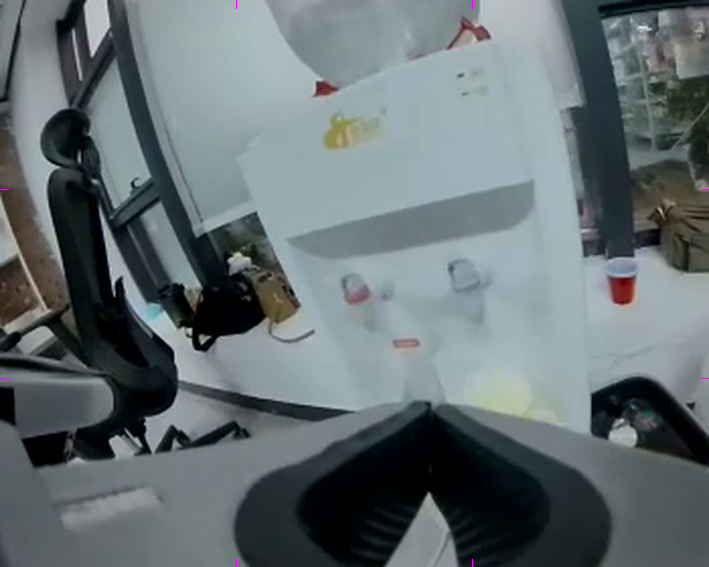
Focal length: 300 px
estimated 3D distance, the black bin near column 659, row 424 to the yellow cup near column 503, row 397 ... 49.5 cm
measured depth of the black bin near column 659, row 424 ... 40.9 cm
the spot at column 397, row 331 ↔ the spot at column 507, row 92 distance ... 27.4 cm
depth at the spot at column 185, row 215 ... 142.6 cm
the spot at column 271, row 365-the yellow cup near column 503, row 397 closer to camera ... The yellow cup near column 503, row 397
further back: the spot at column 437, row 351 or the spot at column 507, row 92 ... The spot at column 437, row 351
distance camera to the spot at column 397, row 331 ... 36.0 cm
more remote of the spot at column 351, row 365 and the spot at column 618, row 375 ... The spot at column 618, row 375
